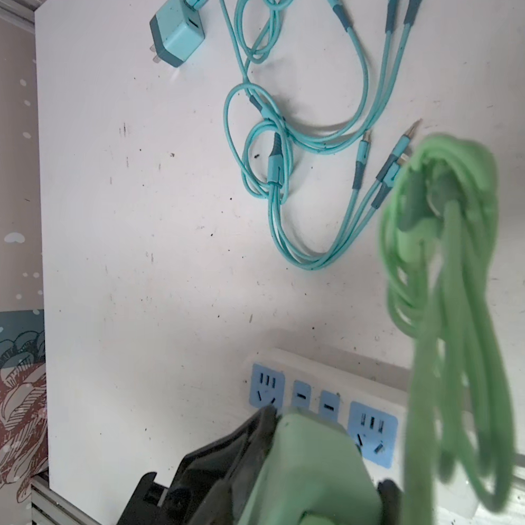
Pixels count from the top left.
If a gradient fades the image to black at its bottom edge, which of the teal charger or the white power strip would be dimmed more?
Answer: the white power strip
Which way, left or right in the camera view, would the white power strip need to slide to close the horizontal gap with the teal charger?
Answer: left
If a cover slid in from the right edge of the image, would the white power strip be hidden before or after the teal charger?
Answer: before
